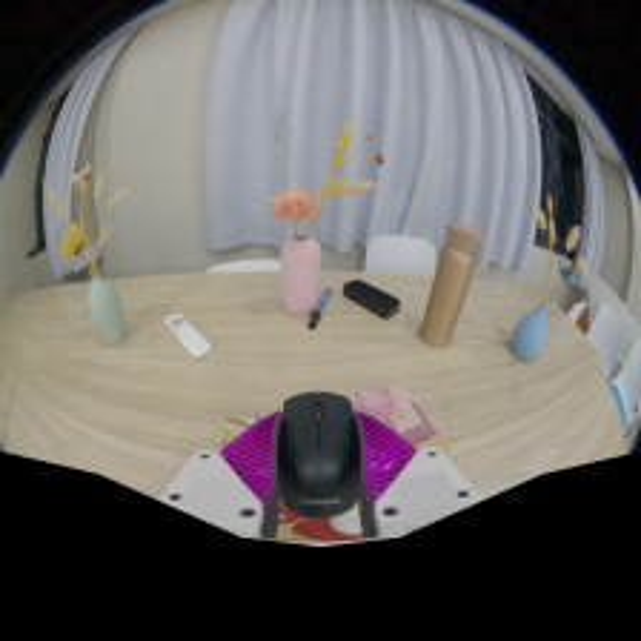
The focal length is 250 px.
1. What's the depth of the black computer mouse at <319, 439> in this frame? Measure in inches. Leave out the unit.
4.6
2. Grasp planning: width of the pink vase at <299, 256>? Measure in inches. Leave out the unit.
2.5
